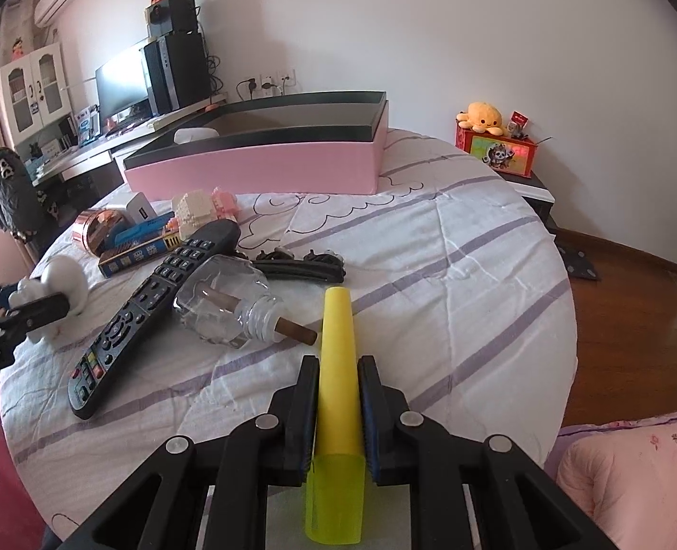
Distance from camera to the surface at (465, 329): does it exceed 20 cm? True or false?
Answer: False.
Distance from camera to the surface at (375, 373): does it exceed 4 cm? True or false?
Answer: True.
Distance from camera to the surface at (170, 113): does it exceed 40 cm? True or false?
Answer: True.
